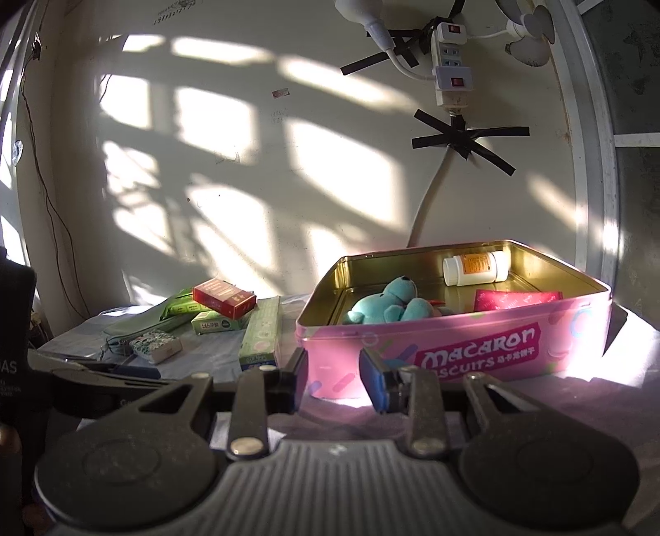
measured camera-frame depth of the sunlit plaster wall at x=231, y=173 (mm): 549
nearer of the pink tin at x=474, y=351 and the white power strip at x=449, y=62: pink tin
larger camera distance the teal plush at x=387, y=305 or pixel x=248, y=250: pixel x=248, y=250
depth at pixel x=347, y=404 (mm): 253
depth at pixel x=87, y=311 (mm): 705
